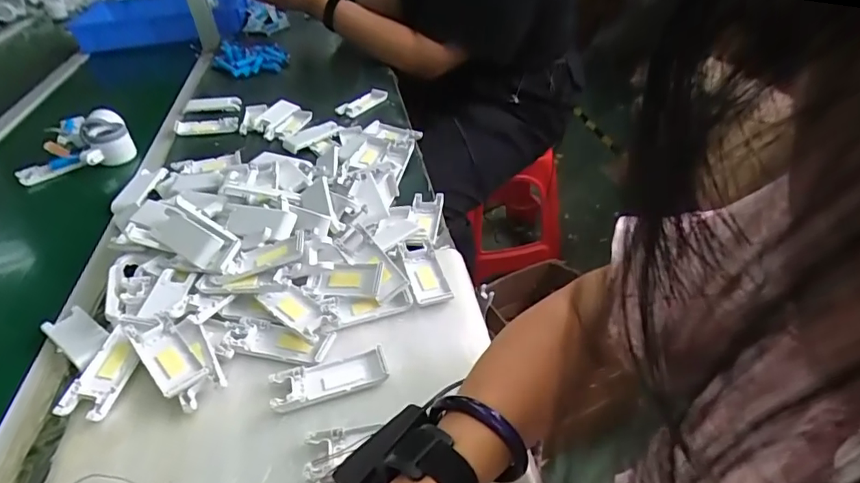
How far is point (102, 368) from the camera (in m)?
0.461
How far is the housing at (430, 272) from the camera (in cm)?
57.2
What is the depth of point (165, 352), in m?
0.471
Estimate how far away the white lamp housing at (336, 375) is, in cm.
45.9
